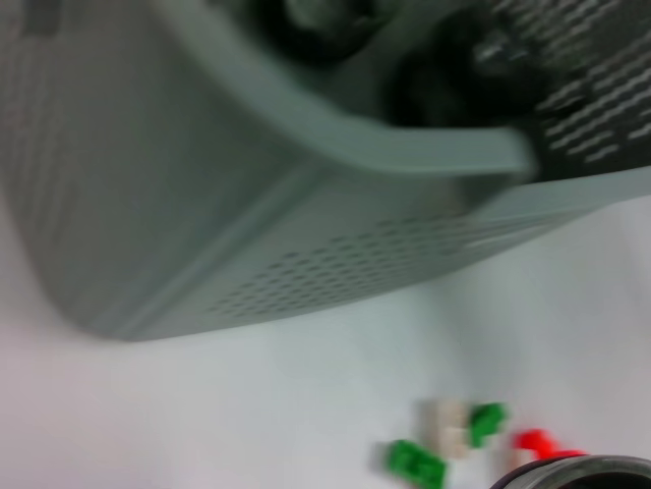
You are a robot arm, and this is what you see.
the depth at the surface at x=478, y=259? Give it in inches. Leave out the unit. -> 14.0
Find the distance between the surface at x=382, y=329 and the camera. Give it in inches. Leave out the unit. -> 13.7
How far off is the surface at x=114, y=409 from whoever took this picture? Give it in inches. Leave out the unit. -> 10.2
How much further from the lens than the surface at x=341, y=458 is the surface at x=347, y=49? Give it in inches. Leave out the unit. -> 3.5
